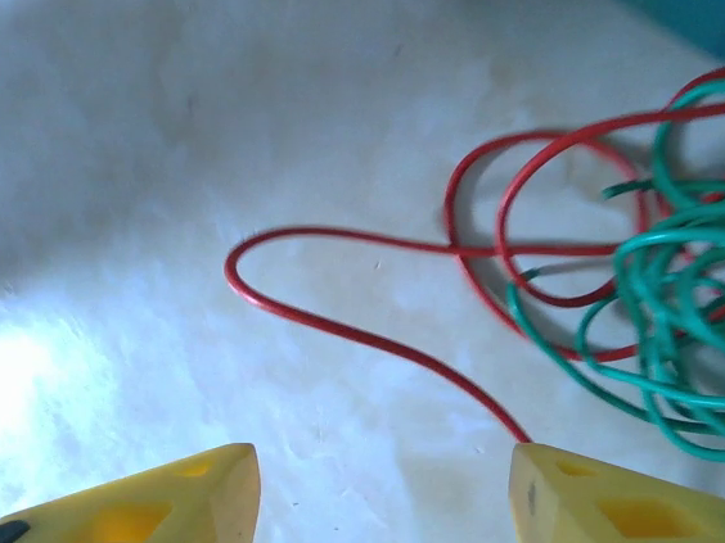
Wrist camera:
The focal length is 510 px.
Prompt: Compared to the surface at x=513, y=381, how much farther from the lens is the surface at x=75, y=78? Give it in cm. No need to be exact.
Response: Approximately 5 centimeters.

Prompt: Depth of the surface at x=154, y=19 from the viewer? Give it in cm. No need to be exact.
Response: Approximately 20 centimeters.

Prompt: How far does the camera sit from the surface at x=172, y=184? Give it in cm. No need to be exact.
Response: Approximately 19 centimeters.

